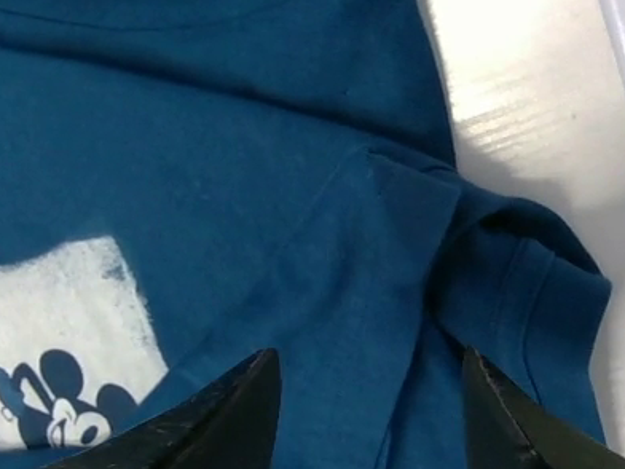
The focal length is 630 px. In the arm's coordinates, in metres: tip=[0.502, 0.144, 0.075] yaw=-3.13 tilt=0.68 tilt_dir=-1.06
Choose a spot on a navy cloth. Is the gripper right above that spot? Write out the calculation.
Navy cloth: at (160, 137)
Going straight down, the gripper lands at: (422, 315)
Offset right in the picture ≈ -0.095 m
Offset up in the picture ≈ 0.049 m
Picture right, in the arm's axes = (cos(yaw), sin(yaw)) = (cos(-3.13), sin(-3.13)) = (-1.000, -0.012)
Picture up, in the arm's axes = (-sin(yaw), cos(yaw)) = (0.012, -1.000)
Move = offset right × picture right + offset up × picture up = -0.095 × (-1.000, -0.012) + 0.049 × (0.012, -1.000) = (0.096, -0.048) m
New position = tip + move = (0.502, 0.144) + (0.096, -0.048) = (0.598, 0.096) m
Length of the move = √(0.096² + (-0.048)²) = 0.107 m
Lined up (within 0.02 m)? 0.107 ≥ 0.02, so no
